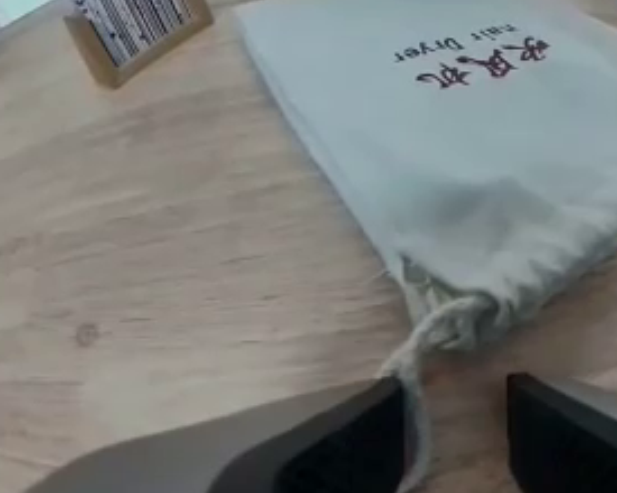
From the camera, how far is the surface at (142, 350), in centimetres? Somewhere near 13.8 cm.
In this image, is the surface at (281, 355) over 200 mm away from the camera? No.
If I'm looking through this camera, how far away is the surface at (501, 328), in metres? It's 0.096 m away.
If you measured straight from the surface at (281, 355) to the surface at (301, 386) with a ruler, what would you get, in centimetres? Around 1.3 cm, point to point.
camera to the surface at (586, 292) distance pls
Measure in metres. Roughly 0.100 m from the viewpoint.
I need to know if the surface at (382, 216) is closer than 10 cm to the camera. No.
